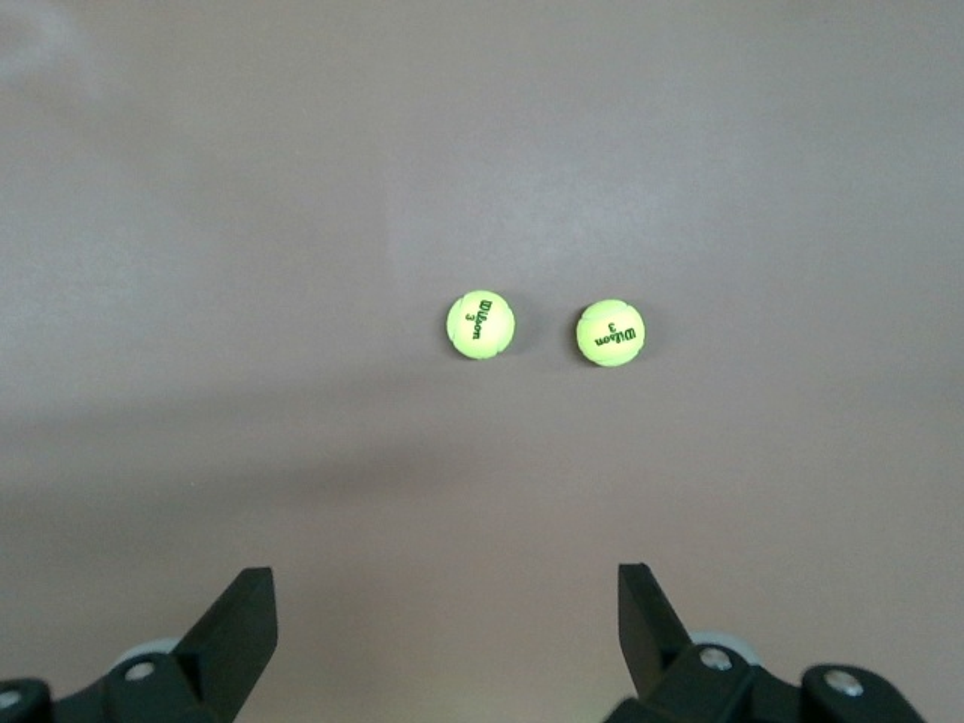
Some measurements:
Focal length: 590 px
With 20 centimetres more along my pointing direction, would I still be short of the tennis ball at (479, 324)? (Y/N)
Y
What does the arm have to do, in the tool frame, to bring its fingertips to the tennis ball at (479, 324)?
right by 0.9 centimetres, up by 5.1 centimetres, forward by 41.3 centimetres
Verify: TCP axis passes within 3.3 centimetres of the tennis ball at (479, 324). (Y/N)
N
